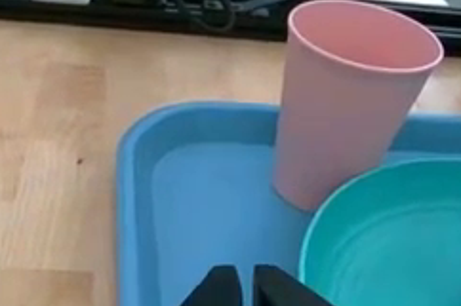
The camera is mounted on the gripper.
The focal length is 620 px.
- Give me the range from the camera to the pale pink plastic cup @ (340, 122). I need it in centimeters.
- about 32.7 cm
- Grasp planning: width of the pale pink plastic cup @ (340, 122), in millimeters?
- about 69 mm
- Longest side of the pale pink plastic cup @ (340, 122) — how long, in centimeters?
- about 10.1 cm
